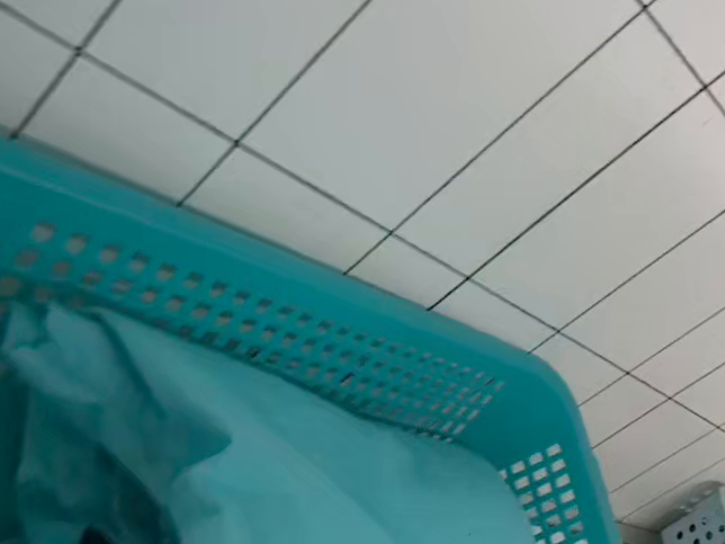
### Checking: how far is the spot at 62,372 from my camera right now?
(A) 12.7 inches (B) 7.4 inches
(A) 12.7 inches

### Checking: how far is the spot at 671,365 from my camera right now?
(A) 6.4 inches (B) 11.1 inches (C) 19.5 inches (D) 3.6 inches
(C) 19.5 inches

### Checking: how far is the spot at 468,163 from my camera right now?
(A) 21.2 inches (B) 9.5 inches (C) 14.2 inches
(C) 14.2 inches

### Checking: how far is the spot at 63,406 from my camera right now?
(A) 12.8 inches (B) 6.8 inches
(A) 12.8 inches

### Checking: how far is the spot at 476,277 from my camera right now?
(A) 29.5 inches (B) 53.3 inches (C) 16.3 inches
(C) 16.3 inches

